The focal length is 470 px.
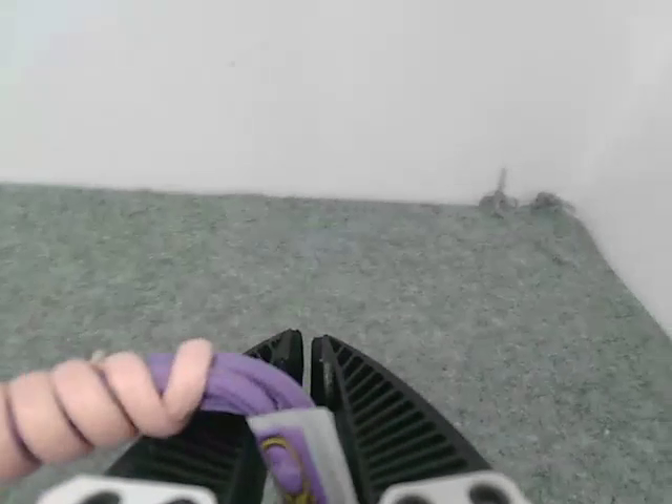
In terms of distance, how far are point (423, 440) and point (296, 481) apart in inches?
0.98

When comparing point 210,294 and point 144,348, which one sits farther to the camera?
point 210,294

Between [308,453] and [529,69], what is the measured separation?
45.6 centimetres

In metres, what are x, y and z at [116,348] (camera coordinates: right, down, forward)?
(-0.156, 0.065, 0.322)

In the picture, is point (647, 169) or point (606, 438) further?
point (647, 169)

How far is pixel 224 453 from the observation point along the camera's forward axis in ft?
0.28

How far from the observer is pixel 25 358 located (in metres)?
0.30

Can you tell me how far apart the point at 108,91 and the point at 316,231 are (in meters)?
0.21

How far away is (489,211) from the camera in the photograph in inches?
21.01

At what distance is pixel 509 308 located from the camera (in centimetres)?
43.0

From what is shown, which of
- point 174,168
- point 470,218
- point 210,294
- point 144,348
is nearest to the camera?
point 144,348

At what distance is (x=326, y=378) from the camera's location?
0.359 feet

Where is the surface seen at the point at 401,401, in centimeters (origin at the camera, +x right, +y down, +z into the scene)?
(1.1, 3.1, 9.8)

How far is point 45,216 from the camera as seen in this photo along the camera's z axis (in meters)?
0.39

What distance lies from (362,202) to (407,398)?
0.41 meters

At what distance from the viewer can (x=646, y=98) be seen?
1.541 ft

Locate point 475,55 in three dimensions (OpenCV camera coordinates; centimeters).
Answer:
(11.6, -17.8, 42.8)

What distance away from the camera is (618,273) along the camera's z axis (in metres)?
0.49

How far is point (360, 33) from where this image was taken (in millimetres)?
392

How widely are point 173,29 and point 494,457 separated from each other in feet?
1.26

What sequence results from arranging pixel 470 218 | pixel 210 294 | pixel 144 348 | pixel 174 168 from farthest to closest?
1. pixel 470 218
2. pixel 174 168
3. pixel 210 294
4. pixel 144 348

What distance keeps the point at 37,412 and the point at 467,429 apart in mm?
308

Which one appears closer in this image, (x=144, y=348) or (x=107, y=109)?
(x=144, y=348)
